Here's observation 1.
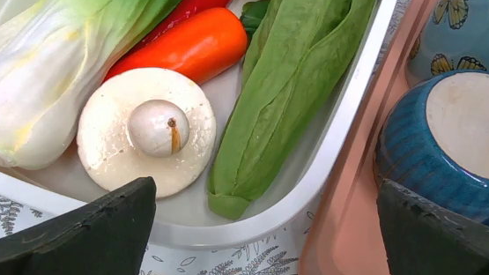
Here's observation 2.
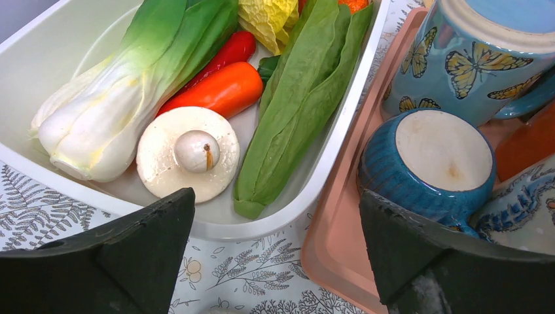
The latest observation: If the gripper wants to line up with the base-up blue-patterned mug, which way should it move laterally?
Right.

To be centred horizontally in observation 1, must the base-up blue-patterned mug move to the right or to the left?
Left.

